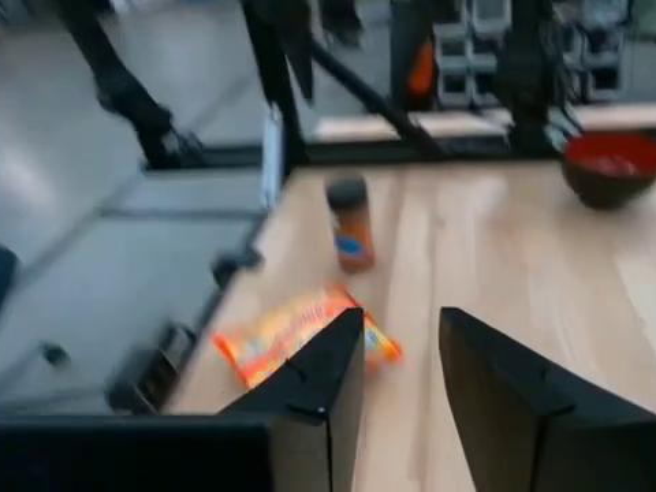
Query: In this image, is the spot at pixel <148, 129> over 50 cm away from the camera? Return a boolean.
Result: true
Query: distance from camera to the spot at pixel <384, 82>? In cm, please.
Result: 291 cm
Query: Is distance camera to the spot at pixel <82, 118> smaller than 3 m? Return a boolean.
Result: false
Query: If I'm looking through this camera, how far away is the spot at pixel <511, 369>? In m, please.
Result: 0.07 m
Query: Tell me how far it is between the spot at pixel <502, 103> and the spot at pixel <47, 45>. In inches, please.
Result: 236 in
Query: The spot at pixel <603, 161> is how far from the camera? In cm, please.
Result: 54 cm
